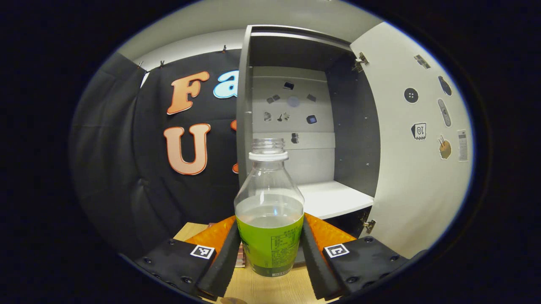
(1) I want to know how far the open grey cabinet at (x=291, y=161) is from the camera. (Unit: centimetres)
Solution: It's roughly 54.1 centimetres from the lens.
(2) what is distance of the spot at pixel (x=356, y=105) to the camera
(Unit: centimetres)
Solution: The depth is 38.0 centimetres.
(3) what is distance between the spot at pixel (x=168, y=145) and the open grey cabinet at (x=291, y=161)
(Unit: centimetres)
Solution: Around 70.4 centimetres.
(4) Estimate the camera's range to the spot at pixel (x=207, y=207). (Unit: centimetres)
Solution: Looks like 68.1 centimetres.
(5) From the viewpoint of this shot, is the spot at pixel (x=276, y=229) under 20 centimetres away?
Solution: yes
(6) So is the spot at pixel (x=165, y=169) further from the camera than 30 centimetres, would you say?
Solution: yes
